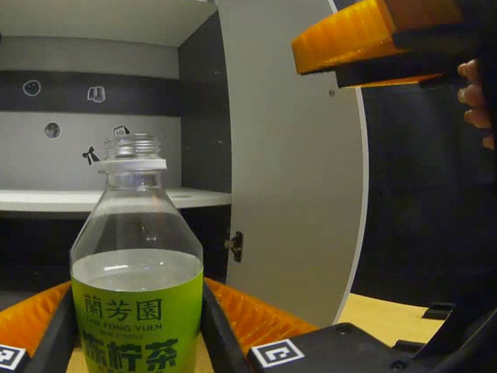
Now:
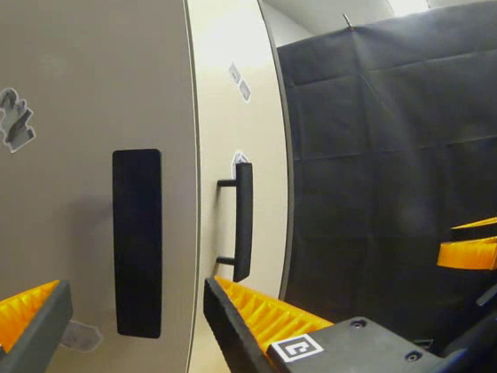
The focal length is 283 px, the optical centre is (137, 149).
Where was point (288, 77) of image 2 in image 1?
hidden
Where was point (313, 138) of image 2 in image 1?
hidden
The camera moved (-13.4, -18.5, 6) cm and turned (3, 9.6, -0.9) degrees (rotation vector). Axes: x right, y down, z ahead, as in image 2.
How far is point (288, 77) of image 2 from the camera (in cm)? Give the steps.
In image 1: hidden, so can't triangulate
Depth by eye: about 129.5 cm
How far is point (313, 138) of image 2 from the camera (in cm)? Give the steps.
In image 1: hidden, so can't triangulate
Depth by eye: about 115.3 cm
